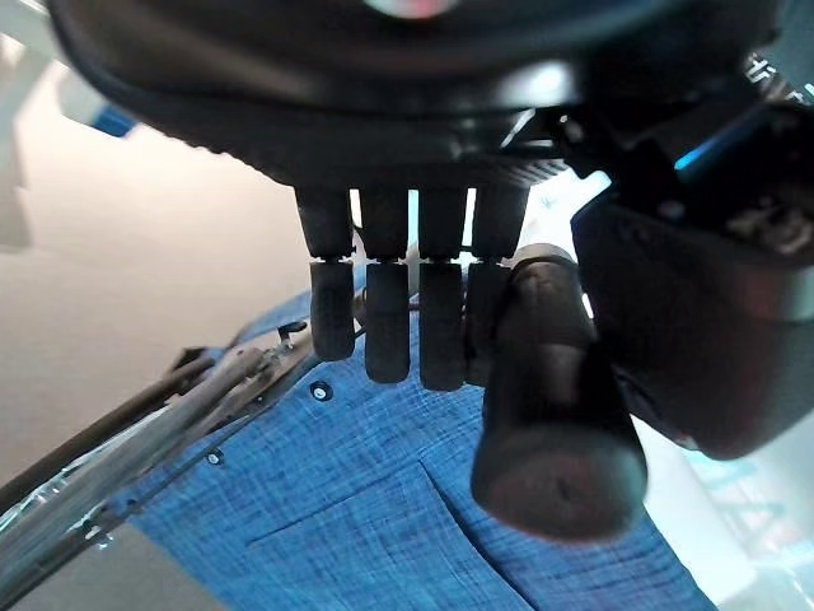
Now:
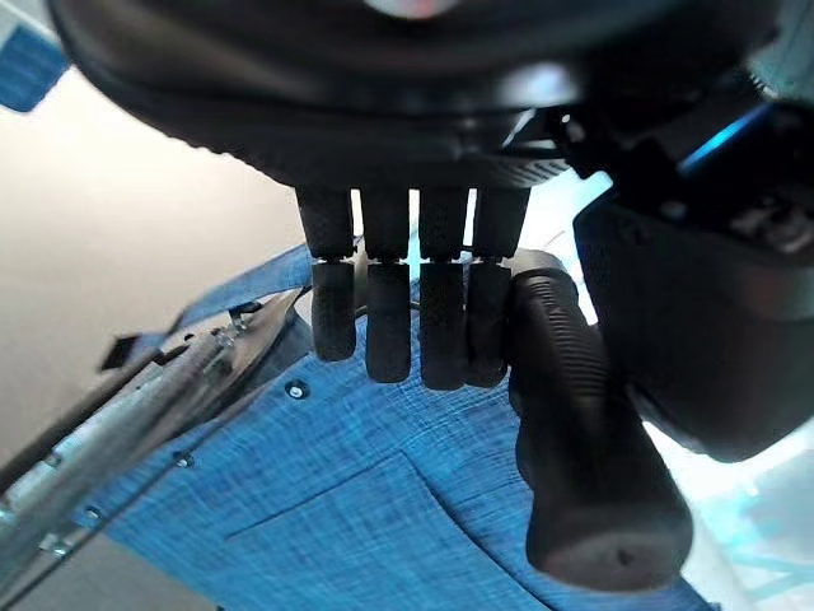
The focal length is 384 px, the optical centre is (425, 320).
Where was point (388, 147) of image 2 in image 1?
on the gripper
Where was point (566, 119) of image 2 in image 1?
on the gripper
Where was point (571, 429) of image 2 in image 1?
on the gripper
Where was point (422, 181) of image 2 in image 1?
on the gripper
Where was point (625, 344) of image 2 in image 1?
on the gripper
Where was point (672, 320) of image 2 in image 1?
on the gripper
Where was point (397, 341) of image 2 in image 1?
on the gripper
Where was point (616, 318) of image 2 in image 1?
on the gripper
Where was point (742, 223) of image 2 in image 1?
on the gripper
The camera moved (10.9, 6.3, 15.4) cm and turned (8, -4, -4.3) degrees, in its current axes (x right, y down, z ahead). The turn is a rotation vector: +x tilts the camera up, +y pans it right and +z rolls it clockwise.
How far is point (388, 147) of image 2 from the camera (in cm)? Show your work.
Same point in image 1: it moves with the camera, so can't triangulate
Depth by eye ≈ 6.5 cm
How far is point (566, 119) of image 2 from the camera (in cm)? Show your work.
Same point in image 1: it moves with the camera, so can't triangulate
Depth by eye ≈ 6.5 cm
